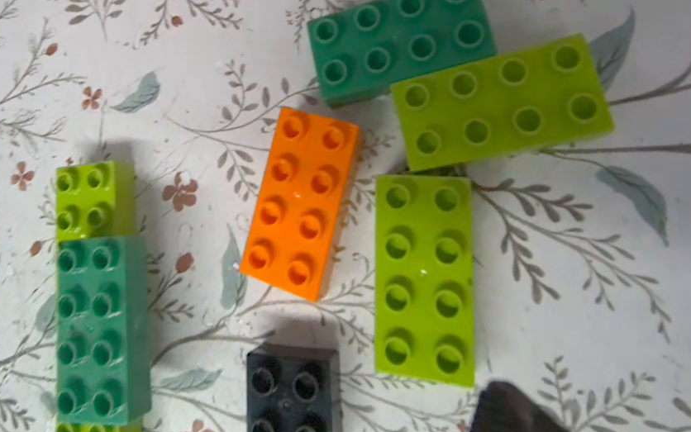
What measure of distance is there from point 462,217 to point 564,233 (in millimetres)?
38

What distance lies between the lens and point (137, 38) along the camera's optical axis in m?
0.25

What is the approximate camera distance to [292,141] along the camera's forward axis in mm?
216

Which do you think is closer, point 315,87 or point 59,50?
point 315,87

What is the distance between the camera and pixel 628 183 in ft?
0.72

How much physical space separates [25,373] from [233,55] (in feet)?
0.58

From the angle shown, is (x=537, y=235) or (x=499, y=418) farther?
(x=537, y=235)

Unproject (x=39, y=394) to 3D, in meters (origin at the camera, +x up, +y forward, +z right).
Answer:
(-0.081, 0.258, -0.147)

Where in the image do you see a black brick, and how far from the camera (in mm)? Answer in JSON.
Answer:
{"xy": [293, 410], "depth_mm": 218}

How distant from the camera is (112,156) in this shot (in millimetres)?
254

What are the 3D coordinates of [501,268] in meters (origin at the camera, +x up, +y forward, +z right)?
(-0.015, 0.227, 0.052)

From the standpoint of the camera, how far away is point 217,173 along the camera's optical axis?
0.806 ft

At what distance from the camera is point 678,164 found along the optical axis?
21.8 cm

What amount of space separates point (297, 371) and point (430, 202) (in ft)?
0.24

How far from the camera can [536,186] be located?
0.23 meters

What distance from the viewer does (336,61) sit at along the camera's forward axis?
0.21 meters

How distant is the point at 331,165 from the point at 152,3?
124 millimetres
